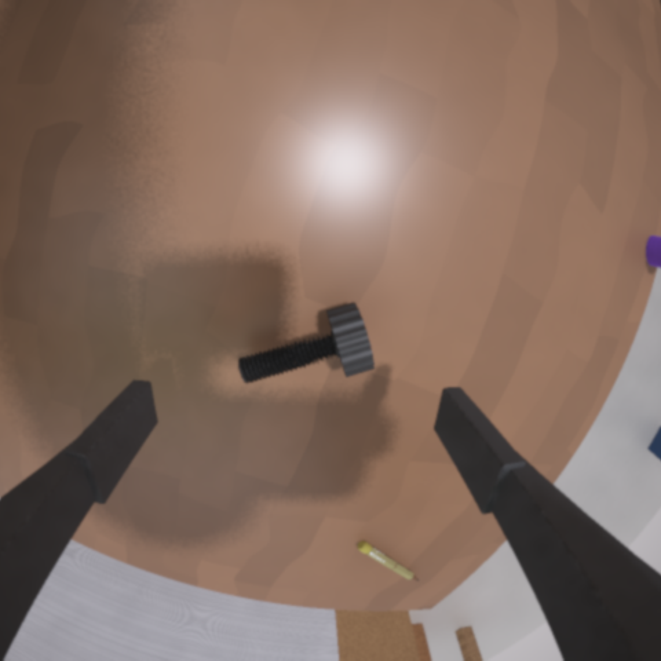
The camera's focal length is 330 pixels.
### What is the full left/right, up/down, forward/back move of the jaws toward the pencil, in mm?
Right 67 millimeters, then down 165 millimeters, then forward 50 millimeters

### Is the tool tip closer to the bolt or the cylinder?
The bolt

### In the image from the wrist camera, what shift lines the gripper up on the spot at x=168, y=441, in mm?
Left 71 millimeters, then down 56 millimeters

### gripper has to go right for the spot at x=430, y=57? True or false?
True

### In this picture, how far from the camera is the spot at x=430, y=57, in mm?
107 millimeters

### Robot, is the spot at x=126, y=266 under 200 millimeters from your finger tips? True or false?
True

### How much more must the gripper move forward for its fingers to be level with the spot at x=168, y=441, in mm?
53 millimeters

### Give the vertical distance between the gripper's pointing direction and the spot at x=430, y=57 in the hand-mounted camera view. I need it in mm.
Up 141 millimeters

